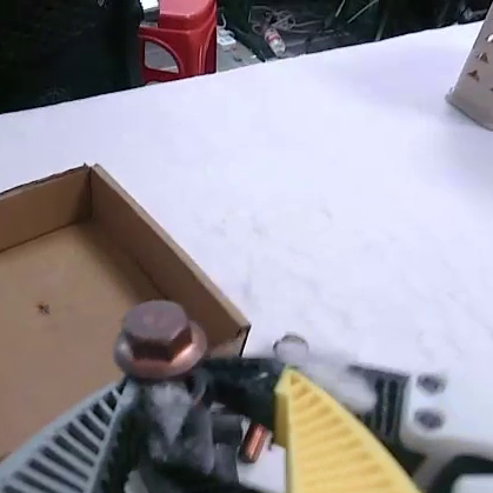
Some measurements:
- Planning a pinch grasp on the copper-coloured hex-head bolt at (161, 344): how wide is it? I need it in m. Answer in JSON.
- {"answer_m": 0.019}
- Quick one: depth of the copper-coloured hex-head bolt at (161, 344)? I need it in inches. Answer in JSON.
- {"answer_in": 4.7}
